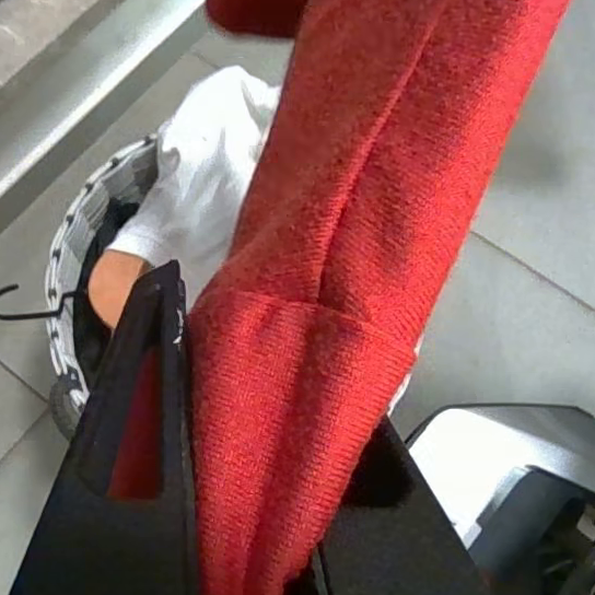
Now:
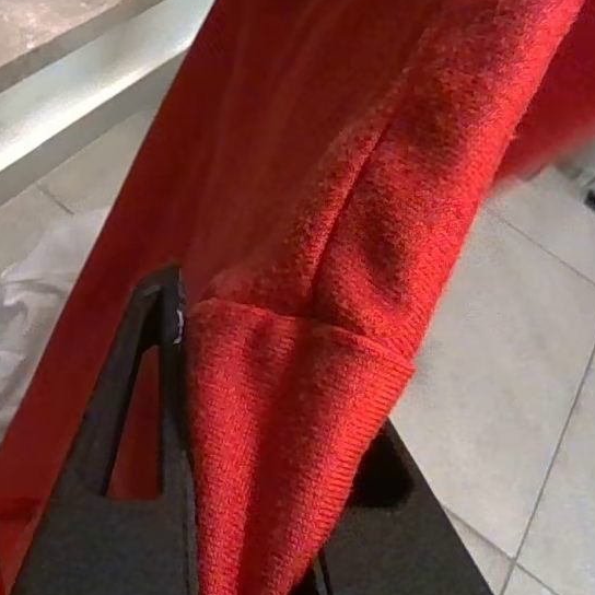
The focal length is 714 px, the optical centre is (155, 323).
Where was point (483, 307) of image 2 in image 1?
out of view
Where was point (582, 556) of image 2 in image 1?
out of view
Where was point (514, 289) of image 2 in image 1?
out of view
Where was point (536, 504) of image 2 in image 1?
out of view
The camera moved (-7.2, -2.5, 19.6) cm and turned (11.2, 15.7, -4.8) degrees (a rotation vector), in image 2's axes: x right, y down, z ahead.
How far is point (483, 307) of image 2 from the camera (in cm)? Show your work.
In image 1: out of view, so can't triangulate
Depth by eye ≈ 111.8 cm
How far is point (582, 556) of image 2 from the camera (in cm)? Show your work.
In image 1: out of view, so can't triangulate
Depth by eye ≈ 93.2 cm
